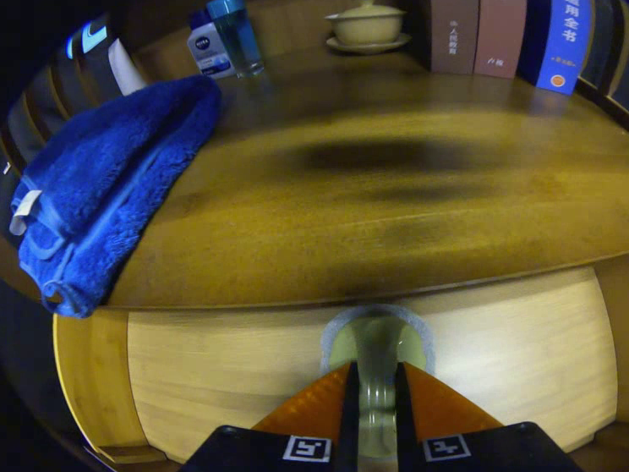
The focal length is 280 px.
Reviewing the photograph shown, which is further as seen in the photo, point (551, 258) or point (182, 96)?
point (182, 96)

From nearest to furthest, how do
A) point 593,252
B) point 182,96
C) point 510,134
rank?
point 593,252, point 510,134, point 182,96

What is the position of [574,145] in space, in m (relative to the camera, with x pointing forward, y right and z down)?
(0.101, 0.148, -0.069)

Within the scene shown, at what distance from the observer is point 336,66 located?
0.680ft

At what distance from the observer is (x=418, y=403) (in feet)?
0.257

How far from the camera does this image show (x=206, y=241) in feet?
0.405

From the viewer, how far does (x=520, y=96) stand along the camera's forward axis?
0.137m

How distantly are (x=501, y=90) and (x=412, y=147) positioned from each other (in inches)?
4.57

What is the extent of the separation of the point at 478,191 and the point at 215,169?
14.1 cm

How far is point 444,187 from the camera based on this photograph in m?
0.106

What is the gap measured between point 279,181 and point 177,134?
0.294 feet

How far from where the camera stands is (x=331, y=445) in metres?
0.057

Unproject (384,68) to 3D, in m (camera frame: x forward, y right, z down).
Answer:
(0.189, 0.048, -0.165)

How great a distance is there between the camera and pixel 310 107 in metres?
0.169

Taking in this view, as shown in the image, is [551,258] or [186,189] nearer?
[551,258]

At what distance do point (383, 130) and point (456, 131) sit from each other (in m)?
0.040

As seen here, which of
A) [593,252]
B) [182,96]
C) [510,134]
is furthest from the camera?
[182,96]

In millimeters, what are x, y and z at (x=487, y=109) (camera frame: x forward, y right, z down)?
(132, 102, -96)

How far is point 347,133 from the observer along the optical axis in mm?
142

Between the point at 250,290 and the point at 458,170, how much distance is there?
10.6cm

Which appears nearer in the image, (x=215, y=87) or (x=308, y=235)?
(x=308, y=235)

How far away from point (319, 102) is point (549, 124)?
0.155m

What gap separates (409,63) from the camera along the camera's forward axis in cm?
18.9
